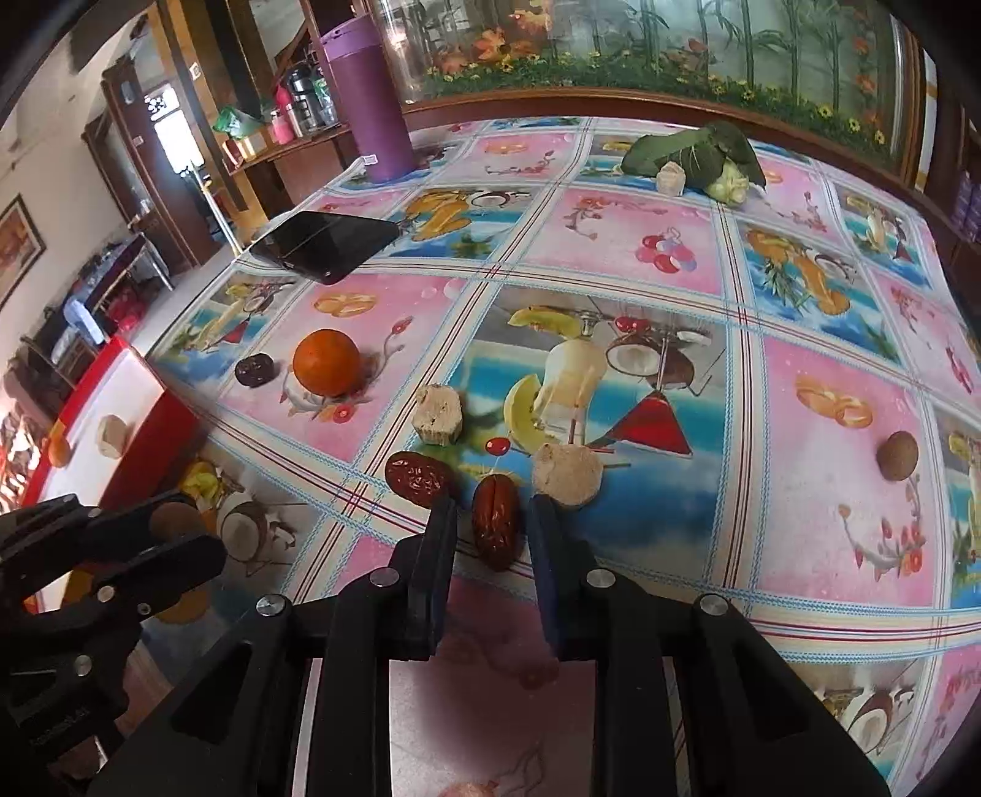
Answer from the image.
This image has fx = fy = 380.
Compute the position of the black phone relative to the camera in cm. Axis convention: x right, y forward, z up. (-13.6, 26.9, 13.3)
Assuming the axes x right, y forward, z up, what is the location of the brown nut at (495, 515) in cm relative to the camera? (0.3, 11.8, -3.4)
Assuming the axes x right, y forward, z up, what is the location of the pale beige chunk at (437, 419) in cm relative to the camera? (-1.9, 14.5, -0.4)
